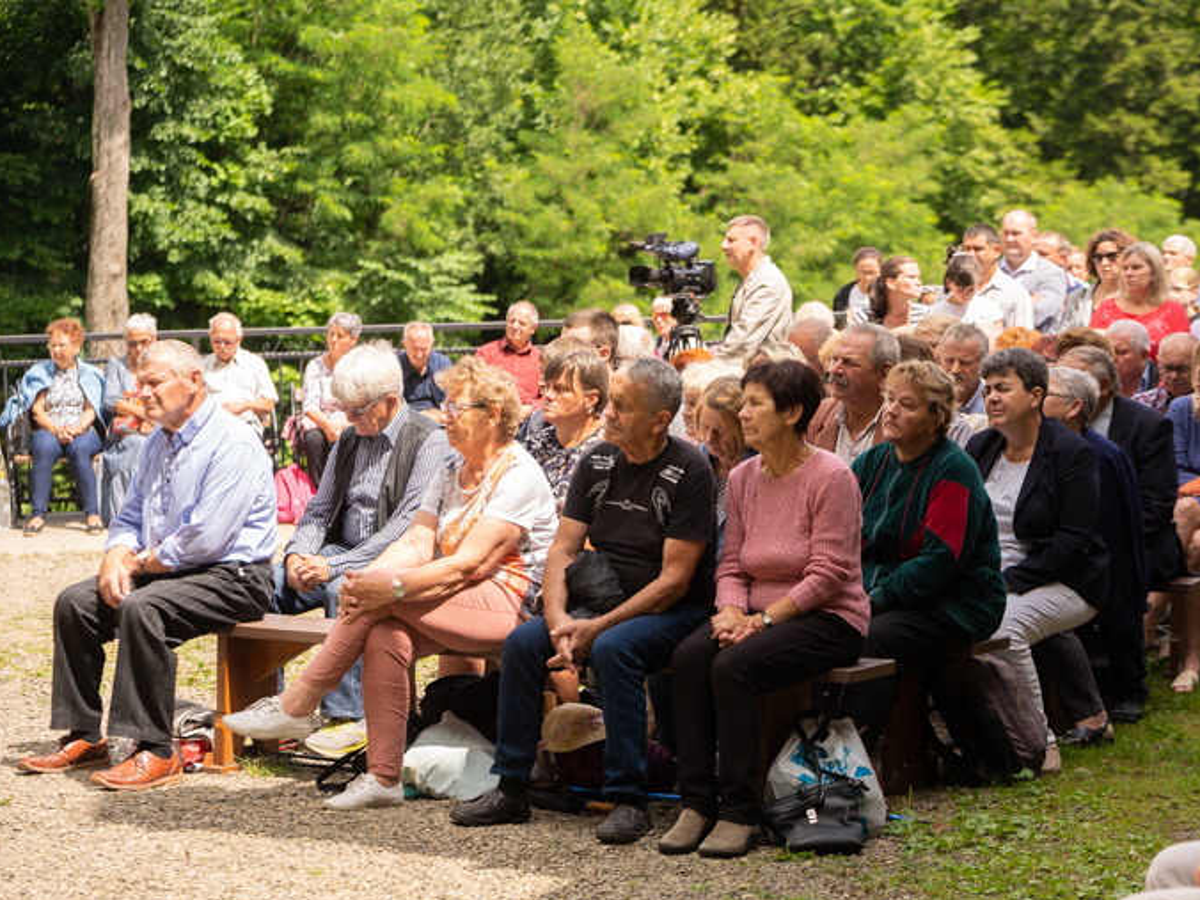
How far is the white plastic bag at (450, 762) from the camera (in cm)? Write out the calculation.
Edges: (402, 778), (498, 778)
Real size ~ 32.6 cm
Size in the image = 498 - 402 = 96 px
Focal length ~ 1720 px
Distance = focal length * real size / size in the image = 1720 * 32.6 / 96 = 584.1 cm
